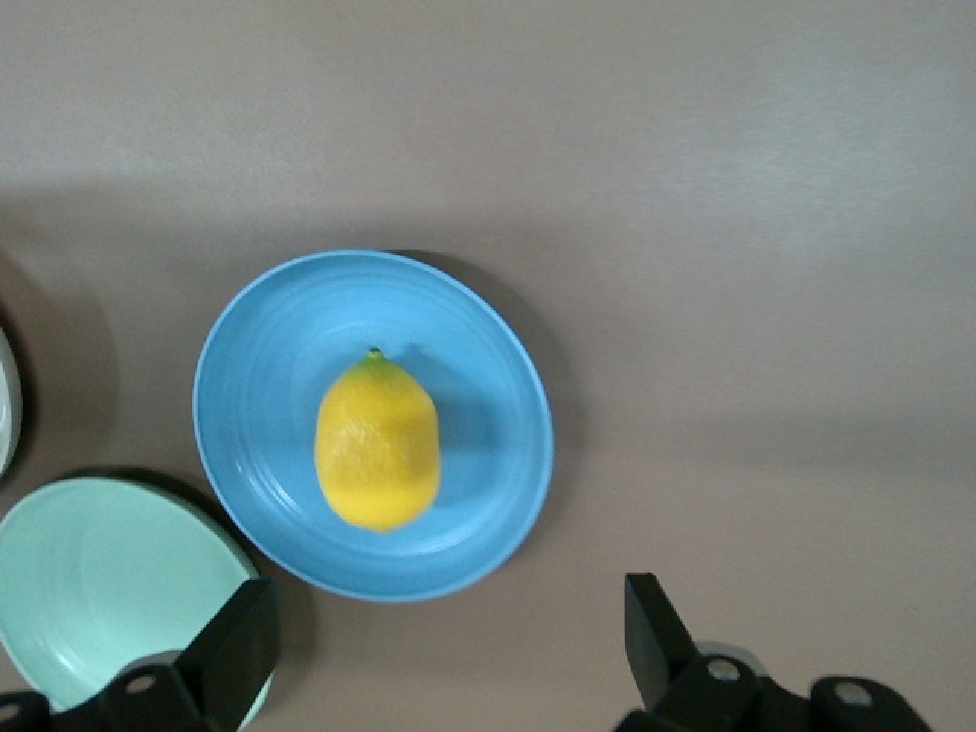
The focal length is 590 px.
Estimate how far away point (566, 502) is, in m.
0.330
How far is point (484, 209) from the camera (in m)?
0.297
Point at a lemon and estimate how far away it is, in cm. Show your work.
Location: (377, 443)
Endpoints: (377, 349), (377, 531)
Size in the image = 531 - 349 = 182 px
Physical size ≈ 8.9 cm
Distance from the camera = focal length × physical size / size in the image = 590 × 8.9 / 182 = 28.9 cm
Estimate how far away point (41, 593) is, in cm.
38.9
